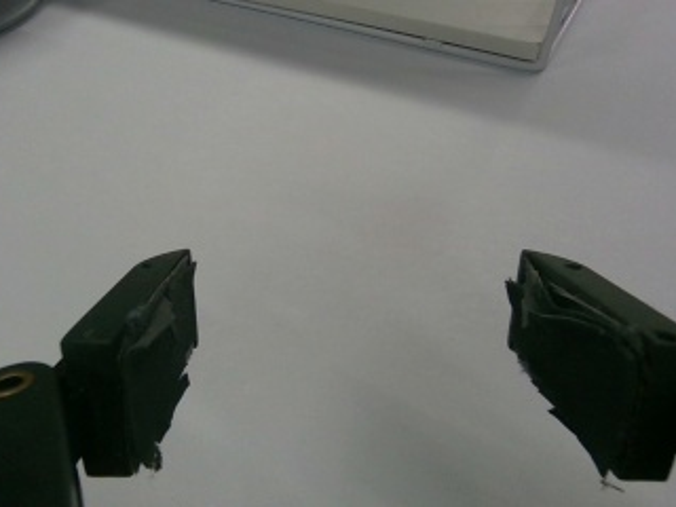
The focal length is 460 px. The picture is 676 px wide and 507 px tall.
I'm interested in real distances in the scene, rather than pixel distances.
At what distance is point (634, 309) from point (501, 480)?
0.088 meters

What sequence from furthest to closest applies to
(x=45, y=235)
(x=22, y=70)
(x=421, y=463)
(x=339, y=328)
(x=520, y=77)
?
(x=22, y=70), (x=520, y=77), (x=45, y=235), (x=339, y=328), (x=421, y=463)

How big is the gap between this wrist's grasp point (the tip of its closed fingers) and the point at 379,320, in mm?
64

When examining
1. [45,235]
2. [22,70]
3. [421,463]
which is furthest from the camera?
[22,70]

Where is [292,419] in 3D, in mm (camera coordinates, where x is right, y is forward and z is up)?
(-15, 154, -56)

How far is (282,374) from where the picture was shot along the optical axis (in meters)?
0.163

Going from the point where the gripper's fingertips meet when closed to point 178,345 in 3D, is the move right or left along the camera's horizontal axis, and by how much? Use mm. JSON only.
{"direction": "left", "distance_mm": 33}

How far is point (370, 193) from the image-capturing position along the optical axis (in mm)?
207

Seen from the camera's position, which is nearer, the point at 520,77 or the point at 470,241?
the point at 470,241

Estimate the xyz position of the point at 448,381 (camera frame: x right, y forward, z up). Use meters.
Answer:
(0.038, 0.158, -0.043)

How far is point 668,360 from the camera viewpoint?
0.219 feet

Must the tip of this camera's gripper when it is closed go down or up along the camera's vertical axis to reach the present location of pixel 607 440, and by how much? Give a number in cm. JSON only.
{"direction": "down", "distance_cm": 2.3}

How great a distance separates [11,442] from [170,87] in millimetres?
251

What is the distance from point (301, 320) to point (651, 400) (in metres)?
0.122

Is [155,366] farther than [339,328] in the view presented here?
No

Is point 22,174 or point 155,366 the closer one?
point 155,366

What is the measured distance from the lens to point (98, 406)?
65 millimetres

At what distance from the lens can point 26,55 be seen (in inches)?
11.67

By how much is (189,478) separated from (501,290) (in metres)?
0.128

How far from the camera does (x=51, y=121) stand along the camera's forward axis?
25.4 cm

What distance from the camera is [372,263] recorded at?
0.612 feet

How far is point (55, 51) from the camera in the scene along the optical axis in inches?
11.70

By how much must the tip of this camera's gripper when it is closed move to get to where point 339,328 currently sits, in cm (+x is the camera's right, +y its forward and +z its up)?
(-0.3, 5.9, -2.2)

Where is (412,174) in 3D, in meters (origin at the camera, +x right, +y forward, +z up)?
(0.034, 0.211, 0.036)

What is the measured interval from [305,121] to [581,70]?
0.477 feet

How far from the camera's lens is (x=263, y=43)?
0.923ft

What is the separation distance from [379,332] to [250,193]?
9.1cm
